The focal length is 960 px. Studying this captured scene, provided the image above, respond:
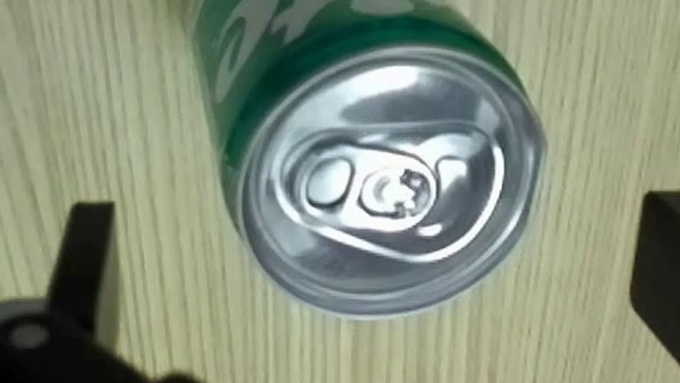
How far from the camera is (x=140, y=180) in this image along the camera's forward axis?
27.4cm

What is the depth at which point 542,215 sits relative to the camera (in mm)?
314

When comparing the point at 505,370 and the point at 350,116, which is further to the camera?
the point at 505,370

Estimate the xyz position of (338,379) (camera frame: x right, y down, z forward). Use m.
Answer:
(-0.001, 0.062, 0.330)

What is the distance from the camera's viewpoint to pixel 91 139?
0.26 meters

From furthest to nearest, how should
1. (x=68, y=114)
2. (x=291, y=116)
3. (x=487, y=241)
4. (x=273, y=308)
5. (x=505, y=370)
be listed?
(x=505, y=370)
(x=273, y=308)
(x=68, y=114)
(x=487, y=241)
(x=291, y=116)

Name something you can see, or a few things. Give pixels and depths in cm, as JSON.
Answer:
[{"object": "can", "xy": [359, 98], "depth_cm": 16.1}]

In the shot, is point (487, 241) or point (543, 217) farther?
point (543, 217)

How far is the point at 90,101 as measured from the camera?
10.14 inches

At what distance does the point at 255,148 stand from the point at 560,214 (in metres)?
0.17

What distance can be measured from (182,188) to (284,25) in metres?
0.12

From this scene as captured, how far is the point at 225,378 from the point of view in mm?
318

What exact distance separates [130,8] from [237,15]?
0.07 m

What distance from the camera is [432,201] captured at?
0.572ft

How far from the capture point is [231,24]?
0.19 metres

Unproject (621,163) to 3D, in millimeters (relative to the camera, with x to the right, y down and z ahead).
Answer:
(84, -9, 311)

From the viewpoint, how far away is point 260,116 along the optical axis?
0.524ft

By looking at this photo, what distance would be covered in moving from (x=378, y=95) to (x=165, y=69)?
0.370 feet
